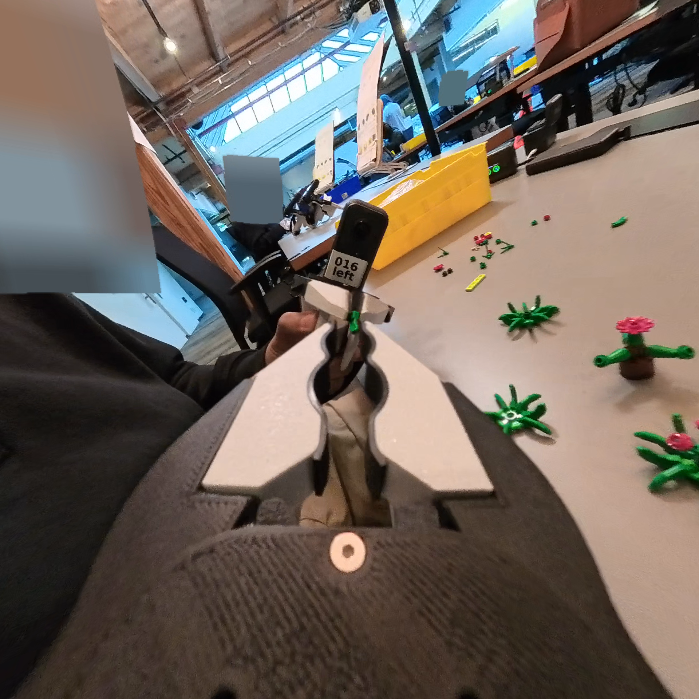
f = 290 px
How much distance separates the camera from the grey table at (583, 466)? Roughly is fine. 155mm
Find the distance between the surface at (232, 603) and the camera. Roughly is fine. 44mm
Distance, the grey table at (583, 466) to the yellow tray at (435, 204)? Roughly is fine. 522mm
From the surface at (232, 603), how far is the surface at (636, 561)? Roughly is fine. 162mm
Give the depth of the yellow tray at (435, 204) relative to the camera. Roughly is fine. 553mm
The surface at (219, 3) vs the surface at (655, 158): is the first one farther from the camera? yes
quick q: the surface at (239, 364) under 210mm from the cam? no
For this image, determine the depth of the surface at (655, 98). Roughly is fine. 1865mm
